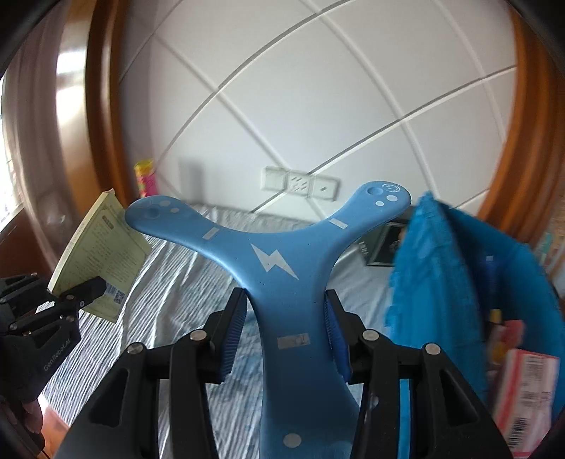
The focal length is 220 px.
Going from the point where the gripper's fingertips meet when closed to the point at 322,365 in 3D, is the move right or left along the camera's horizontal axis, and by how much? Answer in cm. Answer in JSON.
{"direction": "right", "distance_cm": 1.9}

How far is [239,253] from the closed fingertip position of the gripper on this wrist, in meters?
0.04

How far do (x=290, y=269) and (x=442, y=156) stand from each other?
766 mm

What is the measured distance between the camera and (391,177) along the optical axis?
656mm

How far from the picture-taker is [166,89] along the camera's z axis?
564mm

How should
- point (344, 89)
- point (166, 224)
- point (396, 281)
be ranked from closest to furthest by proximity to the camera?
point (166, 224) < point (396, 281) < point (344, 89)

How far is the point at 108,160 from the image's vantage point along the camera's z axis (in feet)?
2.12

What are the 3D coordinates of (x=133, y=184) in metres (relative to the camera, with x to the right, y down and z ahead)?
(-0.678, -0.245, 0.798)

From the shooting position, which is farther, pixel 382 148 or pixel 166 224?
pixel 382 148

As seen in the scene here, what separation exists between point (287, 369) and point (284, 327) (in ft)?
0.07

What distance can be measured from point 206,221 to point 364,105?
0.63 m

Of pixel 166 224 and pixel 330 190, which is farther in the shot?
pixel 330 190

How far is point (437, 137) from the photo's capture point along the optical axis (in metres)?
0.53

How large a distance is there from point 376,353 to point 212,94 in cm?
77.3

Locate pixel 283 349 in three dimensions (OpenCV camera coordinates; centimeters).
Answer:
(0.1, 5.7, 10.2)

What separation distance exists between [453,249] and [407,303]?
0.13m

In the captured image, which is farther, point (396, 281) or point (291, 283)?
point (396, 281)

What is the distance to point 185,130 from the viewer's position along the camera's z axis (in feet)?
2.17

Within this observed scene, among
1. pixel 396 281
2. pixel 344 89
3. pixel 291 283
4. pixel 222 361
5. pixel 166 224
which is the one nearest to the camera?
pixel 222 361

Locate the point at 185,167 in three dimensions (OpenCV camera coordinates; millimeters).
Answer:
(-378, -276, 758)

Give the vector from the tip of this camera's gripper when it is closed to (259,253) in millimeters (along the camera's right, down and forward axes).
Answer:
(-16, -27, 6)

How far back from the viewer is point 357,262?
2.144 feet

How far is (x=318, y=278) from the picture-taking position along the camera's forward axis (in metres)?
0.12

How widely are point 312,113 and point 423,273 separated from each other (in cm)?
54.3

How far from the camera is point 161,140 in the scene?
69.3 cm

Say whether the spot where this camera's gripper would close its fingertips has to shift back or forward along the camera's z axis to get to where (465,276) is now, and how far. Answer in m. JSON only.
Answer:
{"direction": "forward", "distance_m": 0.067}

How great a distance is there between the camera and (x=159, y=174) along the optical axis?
0.79 meters
